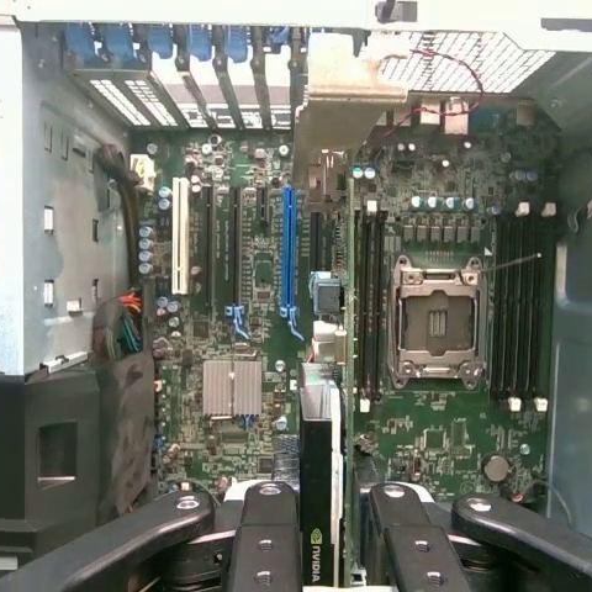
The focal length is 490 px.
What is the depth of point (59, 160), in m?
0.264
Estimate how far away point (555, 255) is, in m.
0.376
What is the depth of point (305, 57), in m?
0.259
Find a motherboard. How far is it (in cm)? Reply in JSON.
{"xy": [431, 264], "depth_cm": 37.6}
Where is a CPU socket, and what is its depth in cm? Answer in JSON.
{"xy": [437, 305], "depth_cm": 37.6}
